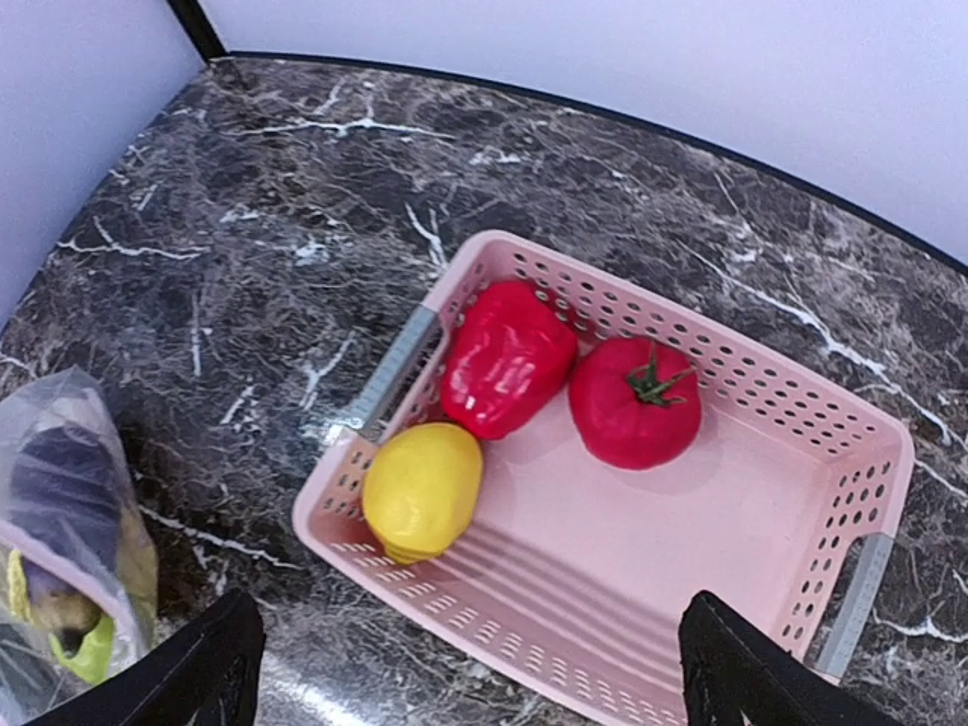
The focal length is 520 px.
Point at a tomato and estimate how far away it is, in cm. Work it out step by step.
Position in the image: (632, 392)
Endpoints: (635, 339), (635, 469)
Apparent size = 469 − 339 = 130 px
Physical size ≈ 7.4 cm
Depth = focal length × physical size ÷ apparent size = 520 × 7.4 ÷ 130 = 29.6 cm
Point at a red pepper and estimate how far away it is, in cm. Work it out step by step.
Position in the image: (511, 356)
Endpoints: (448, 414), (551, 311)
Apparent size = √((551 − 448)² + (414 − 311)²) = 146 px
Physical size ≈ 8.6 cm
Depth = focal length × physical size ÷ apparent size = 520 × 8.6 ÷ 146 = 30.6 cm
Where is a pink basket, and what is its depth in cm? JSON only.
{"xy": [583, 558], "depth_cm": 30.0}
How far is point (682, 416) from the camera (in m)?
0.267
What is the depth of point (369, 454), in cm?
28.7
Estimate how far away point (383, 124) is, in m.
0.474
